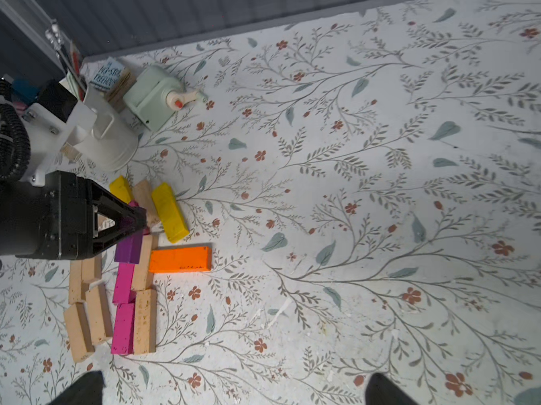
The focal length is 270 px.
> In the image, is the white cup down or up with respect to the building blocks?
Up.
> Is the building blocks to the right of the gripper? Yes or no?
No.
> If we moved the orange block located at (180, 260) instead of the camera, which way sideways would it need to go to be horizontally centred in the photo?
Right.
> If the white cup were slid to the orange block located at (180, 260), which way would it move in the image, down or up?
Down.
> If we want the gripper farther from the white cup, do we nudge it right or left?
Right.
